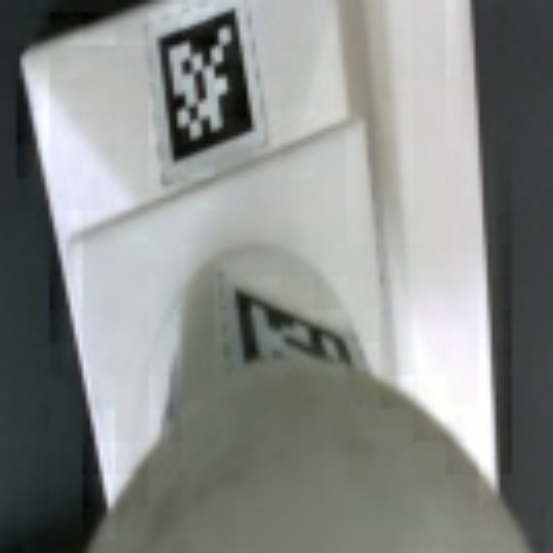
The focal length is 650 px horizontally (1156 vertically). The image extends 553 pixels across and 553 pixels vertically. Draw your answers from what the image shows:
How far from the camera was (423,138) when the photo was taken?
0.16 metres

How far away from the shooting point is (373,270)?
0.411 ft

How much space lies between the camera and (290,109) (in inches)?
6.28

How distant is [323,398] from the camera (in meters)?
0.07

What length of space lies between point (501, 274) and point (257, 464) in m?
0.16

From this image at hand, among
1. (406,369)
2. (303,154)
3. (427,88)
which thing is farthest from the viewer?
(406,369)

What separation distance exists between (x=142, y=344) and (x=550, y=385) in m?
0.15

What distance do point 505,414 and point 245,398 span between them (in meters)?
0.16

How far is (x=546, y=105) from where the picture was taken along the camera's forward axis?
0.19 meters

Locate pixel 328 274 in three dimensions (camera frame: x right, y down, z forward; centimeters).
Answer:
(1.0, 0.0, 12.4)

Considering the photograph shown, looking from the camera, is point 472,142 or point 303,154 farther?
point 472,142

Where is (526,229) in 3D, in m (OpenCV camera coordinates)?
(0.077, -0.008, 0.199)

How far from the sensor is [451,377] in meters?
0.17

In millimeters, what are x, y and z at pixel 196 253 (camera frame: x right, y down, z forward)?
(-15, -2, 119)

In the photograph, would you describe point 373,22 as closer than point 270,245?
No

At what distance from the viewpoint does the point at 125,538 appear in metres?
0.06

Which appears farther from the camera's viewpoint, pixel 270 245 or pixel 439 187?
pixel 439 187

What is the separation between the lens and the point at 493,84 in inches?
7.46

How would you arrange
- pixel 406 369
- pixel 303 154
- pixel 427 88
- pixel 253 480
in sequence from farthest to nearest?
pixel 406 369, pixel 427 88, pixel 303 154, pixel 253 480

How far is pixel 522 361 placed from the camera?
207 millimetres

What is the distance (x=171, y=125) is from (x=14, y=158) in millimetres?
47

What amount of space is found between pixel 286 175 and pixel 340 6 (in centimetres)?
5.4
